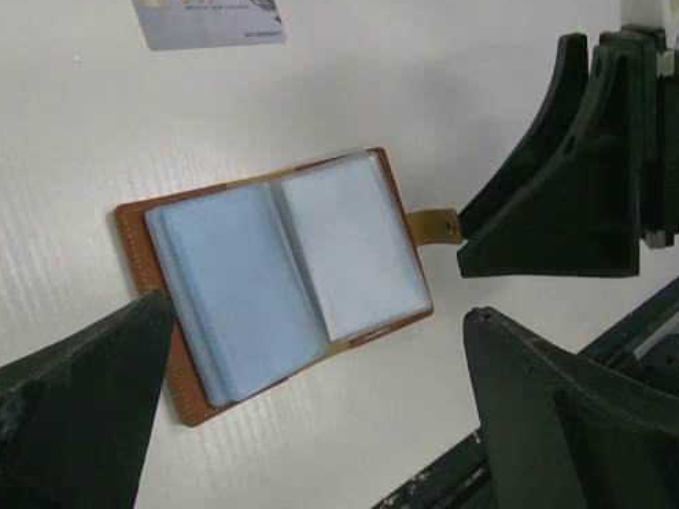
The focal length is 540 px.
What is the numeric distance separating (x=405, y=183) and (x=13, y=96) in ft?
0.733

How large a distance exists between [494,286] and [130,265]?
0.258m

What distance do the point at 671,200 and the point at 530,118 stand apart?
0.242m

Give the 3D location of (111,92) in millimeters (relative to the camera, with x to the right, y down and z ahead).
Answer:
(-106, -75, 247)

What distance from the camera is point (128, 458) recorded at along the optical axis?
0.119 meters

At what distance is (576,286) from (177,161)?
0.354 meters

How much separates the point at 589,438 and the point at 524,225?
0.628 ft

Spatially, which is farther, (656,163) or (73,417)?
(656,163)

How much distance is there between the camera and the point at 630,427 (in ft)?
0.220

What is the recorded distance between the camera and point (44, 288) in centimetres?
21.8

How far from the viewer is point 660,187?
23.3 centimetres

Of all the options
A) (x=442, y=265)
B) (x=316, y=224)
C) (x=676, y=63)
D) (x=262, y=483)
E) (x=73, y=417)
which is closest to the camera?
(x=73, y=417)

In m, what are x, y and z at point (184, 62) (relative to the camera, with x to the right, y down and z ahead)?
(-0.079, -0.098, 0.272)

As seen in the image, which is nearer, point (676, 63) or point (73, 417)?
point (73, 417)

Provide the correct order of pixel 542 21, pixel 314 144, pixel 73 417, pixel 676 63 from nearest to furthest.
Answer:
pixel 73 417 → pixel 676 63 → pixel 314 144 → pixel 542 21

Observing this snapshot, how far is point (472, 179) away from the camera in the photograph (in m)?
0.396

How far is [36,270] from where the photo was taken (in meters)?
0.217

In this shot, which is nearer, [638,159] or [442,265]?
[638,159]

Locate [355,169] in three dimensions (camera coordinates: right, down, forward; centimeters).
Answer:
(0.9, -4.7, 30.0)

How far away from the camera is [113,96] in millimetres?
247

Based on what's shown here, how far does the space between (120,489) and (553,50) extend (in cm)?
52.0

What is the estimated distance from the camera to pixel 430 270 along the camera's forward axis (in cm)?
35.3

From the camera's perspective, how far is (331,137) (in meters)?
0.321
